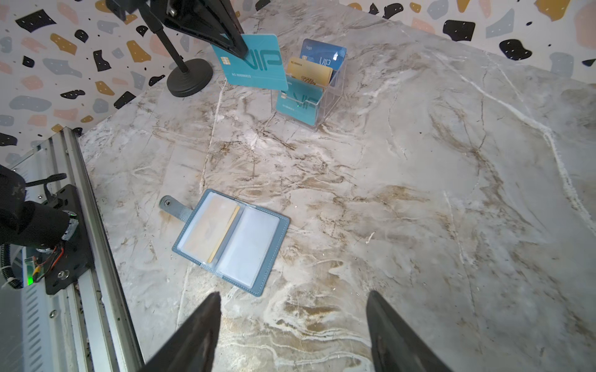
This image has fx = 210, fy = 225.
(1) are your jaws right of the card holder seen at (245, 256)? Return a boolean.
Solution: true
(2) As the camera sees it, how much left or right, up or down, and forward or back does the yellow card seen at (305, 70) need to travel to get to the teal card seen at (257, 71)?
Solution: left by 6.1 cm; down by 6.8 cm; back by 13.0 cm
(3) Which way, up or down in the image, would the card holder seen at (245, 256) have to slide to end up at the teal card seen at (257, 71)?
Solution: up
